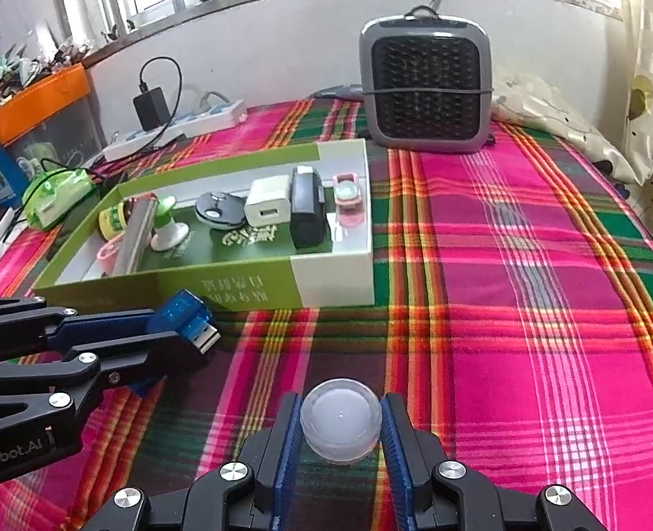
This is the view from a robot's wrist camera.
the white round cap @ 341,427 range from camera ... 105 millimetres
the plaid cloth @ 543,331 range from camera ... 151 millimetres
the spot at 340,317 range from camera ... 178 millimetres
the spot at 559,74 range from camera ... 429 millimetres
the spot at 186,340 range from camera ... 141 millimetres
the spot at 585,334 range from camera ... 144 millimetres
